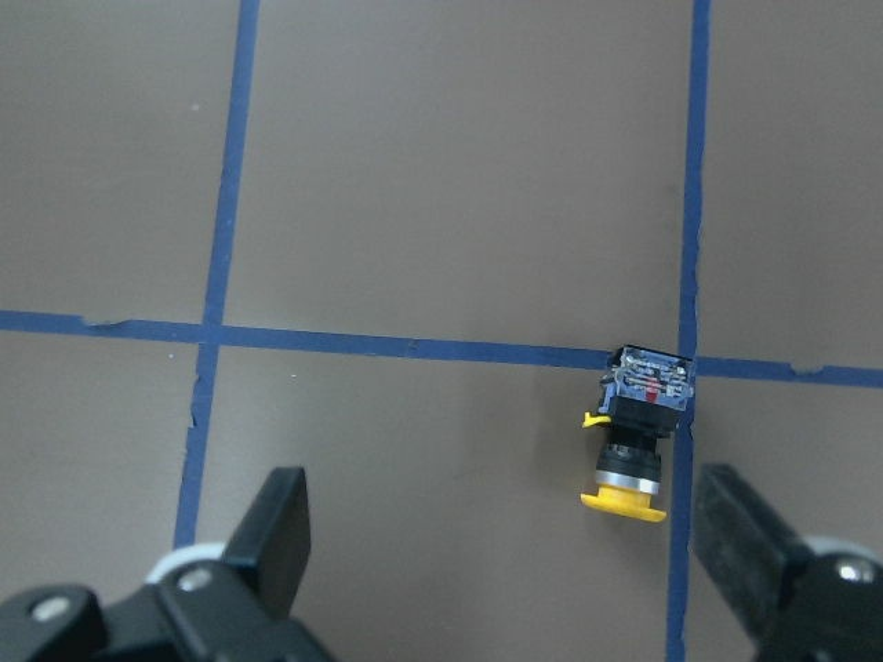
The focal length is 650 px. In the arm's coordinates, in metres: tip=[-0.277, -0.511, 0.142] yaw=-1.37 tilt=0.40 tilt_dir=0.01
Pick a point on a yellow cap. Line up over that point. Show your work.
Yellow cap: at (614, 499)
Spot straight below the gripper: (459, 467)
Offset right in the picture ≈ 0.068 m
Offset up in the picture ≈ -0.014 m
Picture right, in the arm's axes = (cos(yaw), sin(yaw)) = (cos(-1.37), sin(-1.37)) = (0.199, -0.980)
Picture up, in the arm's axes = (-sin(yaw), cos(yaw)) = (0.980, 0.199)
Move = offset right * picture right + offset up * picture up = 0.068 * (0.199, -0.980) + (-0.014) * (0.980, 0.199) = (0.000, -0.069) m
Target = tip + move = (-0.277, -0.511) + (0.000, -0.069) = (-0.277, -0.580) m
Distance to move = sqrt(0.000^2 + (-0.069)^2) = 0.069 m
Already lined up (within 0.02 m)? 0.069 >= 0.02, so no
